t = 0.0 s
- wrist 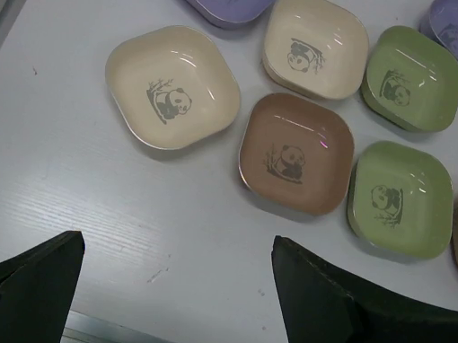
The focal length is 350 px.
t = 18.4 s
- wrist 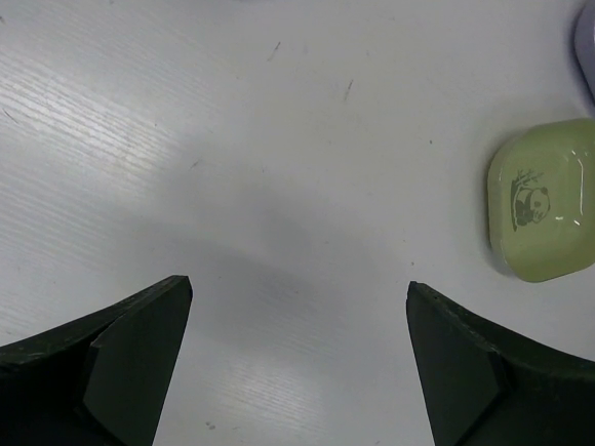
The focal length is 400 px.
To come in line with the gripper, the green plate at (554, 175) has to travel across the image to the left.
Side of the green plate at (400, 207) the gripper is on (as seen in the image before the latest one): left
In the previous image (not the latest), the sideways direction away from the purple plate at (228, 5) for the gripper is left.
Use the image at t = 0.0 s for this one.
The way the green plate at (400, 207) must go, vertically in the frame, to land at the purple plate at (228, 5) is up.
